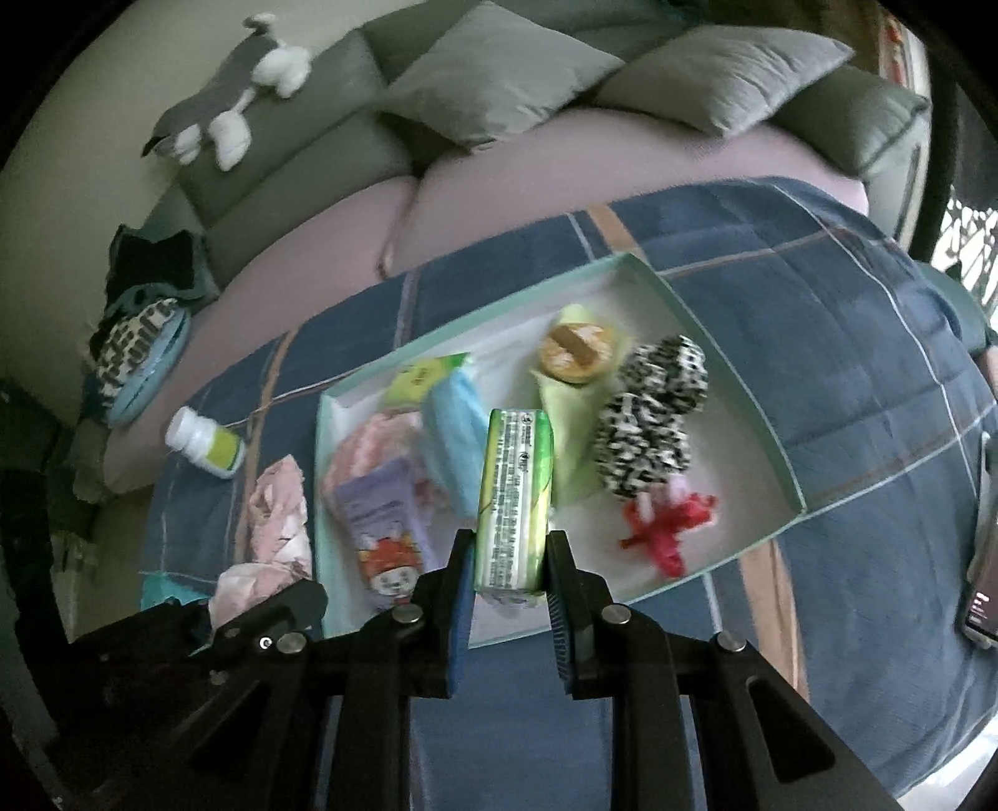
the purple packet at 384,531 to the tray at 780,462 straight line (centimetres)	23
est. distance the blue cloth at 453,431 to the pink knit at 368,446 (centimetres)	10
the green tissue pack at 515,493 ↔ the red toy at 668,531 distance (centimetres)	9
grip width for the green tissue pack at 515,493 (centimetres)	2
